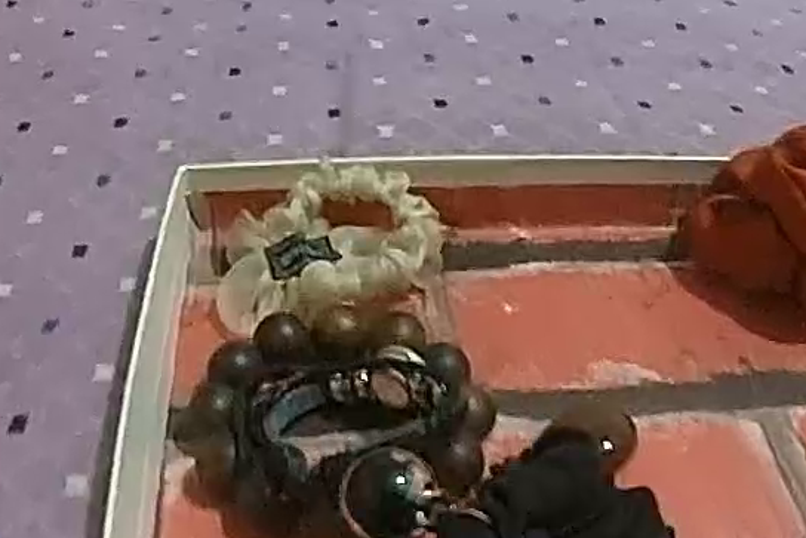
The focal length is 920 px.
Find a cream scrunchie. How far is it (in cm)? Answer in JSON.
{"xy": [366, 266], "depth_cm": 30.8}
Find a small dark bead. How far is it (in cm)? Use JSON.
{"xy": [283, 340], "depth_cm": 29.4}
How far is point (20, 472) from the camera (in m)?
0.264
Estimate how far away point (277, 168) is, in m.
0.344
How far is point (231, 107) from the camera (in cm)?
44.3
